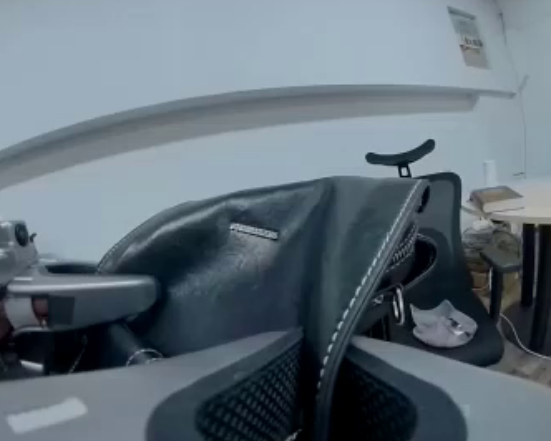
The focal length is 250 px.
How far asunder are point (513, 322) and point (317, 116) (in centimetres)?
162.2

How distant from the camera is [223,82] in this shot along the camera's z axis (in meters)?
1.060

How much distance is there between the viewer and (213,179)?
1.226 meters

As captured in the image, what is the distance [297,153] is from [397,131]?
706 millimetres

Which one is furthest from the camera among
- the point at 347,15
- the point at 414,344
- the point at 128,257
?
the point at 347,15

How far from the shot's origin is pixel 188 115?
116.7 centimetres

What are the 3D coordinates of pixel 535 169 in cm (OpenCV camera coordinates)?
(233.8, -46.3, 153.5)

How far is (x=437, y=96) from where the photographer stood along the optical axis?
4.890 ft

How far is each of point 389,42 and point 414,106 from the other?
0.469m

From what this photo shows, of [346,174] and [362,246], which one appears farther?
[346,174]

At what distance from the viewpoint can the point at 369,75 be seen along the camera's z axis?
121.5cm

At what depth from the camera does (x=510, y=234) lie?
1388mm

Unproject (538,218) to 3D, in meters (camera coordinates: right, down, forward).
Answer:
(0.809, -0.003, 0.527)

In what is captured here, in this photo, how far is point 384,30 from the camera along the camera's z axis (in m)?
1.217

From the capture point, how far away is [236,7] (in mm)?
1034

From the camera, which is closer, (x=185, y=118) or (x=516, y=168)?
(x=185, y=118)

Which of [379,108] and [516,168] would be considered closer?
[379,108]

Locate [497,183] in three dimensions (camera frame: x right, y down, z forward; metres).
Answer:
(1.062, -0.181, 0.923)

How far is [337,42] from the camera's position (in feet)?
3.807

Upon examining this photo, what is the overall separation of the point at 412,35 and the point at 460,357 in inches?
71.44

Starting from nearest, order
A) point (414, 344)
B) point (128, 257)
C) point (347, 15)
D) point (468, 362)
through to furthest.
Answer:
point (128, 257) → point (468, 362) → point (414, 344) → point (347, 15)

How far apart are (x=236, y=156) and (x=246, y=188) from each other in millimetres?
166

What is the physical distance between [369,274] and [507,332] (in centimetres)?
154.8
